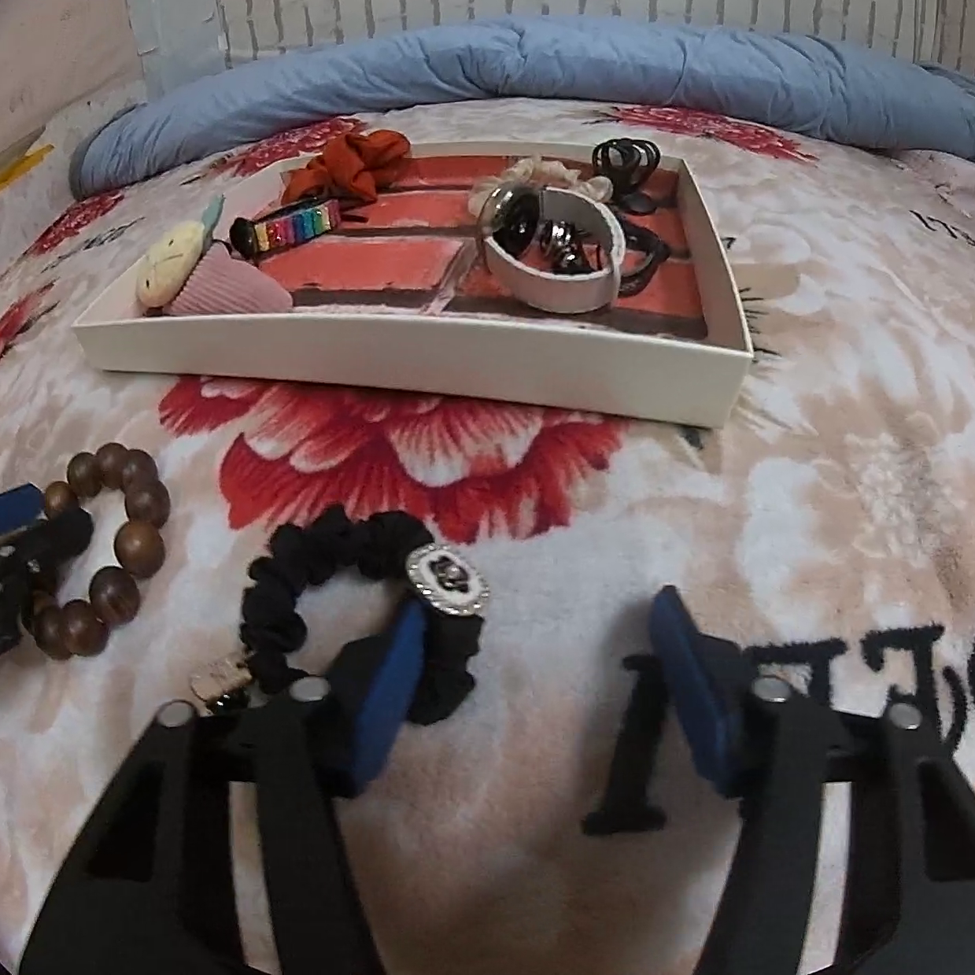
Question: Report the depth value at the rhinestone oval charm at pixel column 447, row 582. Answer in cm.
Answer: Depth: 11.7 cm.

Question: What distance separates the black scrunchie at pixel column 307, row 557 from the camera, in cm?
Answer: Roughly 11.5 cm from the viewpoint.

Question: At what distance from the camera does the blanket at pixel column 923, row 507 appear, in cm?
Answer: Maybe 13.8 cm.

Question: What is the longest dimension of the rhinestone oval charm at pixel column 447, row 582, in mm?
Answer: Probably 23 mm.

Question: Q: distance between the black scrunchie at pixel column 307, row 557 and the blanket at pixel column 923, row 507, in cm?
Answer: Best guess: 20.4 cm.

